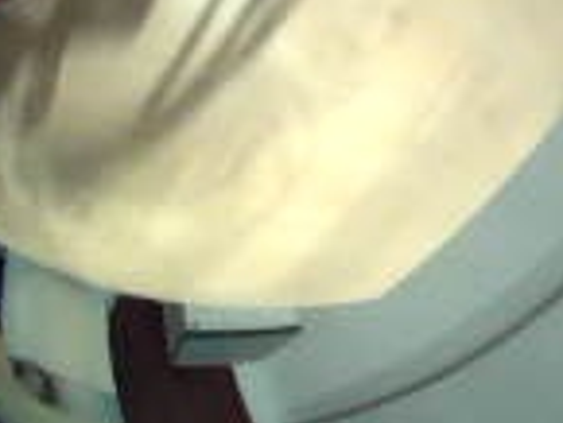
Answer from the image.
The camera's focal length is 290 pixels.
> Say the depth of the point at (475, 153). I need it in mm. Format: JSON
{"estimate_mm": 193}
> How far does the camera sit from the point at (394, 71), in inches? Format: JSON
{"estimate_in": 4.6}
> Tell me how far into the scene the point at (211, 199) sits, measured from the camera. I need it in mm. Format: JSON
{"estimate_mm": 163}
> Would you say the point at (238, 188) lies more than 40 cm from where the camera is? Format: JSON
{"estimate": false}
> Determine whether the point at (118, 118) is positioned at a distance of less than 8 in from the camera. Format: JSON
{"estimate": true}
